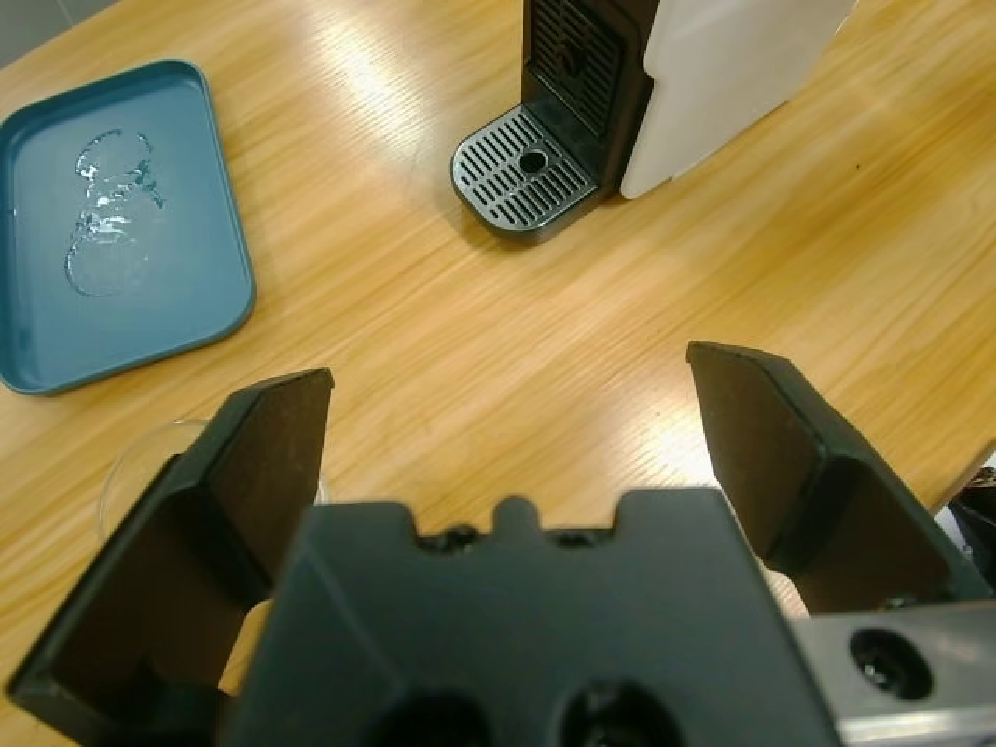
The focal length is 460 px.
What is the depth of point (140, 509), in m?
0.068
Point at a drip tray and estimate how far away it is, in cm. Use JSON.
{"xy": [523, 185], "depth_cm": 30.1}
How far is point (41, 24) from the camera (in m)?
1.335
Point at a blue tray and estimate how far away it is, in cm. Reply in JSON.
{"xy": [126, 271], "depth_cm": 30.8}
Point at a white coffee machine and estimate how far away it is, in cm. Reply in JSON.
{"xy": [638, 86], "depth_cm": 23.2}
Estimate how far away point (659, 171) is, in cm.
30.9
